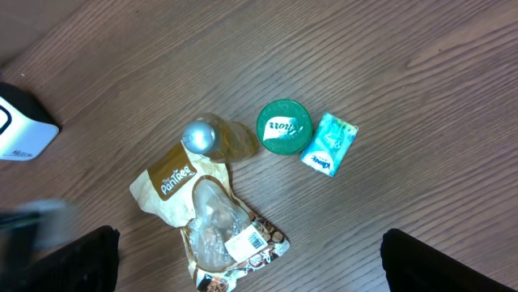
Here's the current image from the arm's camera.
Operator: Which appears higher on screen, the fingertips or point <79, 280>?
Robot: The fingertips.
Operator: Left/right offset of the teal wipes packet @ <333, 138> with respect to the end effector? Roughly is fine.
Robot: Right 101 millimeters.
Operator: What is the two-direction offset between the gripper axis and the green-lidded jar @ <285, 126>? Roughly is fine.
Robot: Right 31 millimeters, down 33 millimeters.
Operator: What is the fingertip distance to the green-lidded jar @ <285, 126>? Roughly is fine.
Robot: Roughly 214 millimeters.
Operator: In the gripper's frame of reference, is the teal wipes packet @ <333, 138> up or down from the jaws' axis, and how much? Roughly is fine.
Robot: Down 66 millimeters.
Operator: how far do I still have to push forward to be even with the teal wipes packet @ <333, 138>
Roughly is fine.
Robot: Roughly 250 millimeters.
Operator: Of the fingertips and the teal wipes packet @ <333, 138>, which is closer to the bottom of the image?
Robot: The fingertips.
